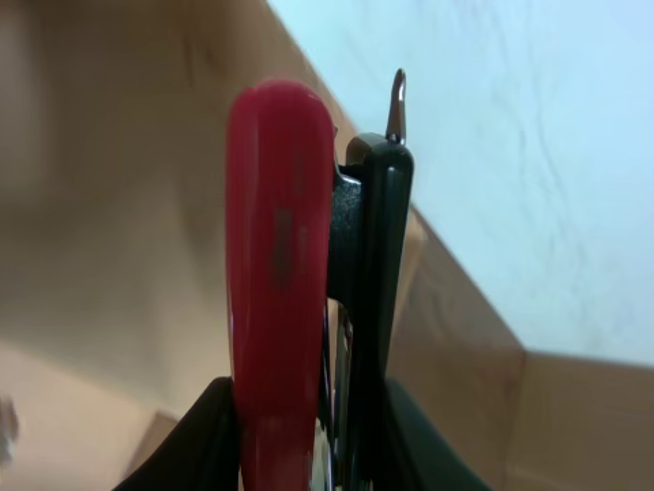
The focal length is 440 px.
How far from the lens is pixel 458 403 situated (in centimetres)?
62.8

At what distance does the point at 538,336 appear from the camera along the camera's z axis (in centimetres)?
77.3

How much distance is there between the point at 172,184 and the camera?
28.3 centimetres

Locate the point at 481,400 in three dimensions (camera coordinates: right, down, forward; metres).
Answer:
(0.238, 0.239, 0.695)

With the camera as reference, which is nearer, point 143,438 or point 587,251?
point 143,438

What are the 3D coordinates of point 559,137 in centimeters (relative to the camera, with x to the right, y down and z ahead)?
(19.2, -9.0, 37.5)

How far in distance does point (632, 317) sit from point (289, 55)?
55.8 centimetres

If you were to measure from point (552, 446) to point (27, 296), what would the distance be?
0.808 m

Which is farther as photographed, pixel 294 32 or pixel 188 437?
pixel 294 32

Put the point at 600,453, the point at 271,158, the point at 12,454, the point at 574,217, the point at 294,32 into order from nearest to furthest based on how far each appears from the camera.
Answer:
the point at 271,158 < the point at 12,454 < the point at 294,32 < the point at 574,217 < the point at 600,453

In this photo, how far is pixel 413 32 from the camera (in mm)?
329

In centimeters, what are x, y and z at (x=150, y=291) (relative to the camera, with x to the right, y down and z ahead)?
(-11.1, 2.9, 27.1)

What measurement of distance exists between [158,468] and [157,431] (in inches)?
9.82

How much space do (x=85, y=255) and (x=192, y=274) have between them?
7.2 centimetres

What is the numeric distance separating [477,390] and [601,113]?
469mm

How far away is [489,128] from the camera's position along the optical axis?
1.284 ft

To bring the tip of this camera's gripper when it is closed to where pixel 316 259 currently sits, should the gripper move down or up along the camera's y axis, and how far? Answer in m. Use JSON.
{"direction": "up", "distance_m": 0.032}

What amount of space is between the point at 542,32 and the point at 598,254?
29.8 cm

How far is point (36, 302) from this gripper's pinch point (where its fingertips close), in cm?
19.2

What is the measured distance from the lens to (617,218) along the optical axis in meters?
0.442

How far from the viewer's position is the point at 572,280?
0.571m

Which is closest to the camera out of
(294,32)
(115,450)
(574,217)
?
(115,450)

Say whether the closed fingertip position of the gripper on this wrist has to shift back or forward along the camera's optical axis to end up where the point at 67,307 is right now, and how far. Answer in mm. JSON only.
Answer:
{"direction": "forward", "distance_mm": 138}

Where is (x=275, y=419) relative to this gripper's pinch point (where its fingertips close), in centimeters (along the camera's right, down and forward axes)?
(-0.2, -0.5, -2.2)

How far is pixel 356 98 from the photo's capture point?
1.342 ft

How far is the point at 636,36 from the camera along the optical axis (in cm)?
28.7

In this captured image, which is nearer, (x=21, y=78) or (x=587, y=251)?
(x=21, y=78)
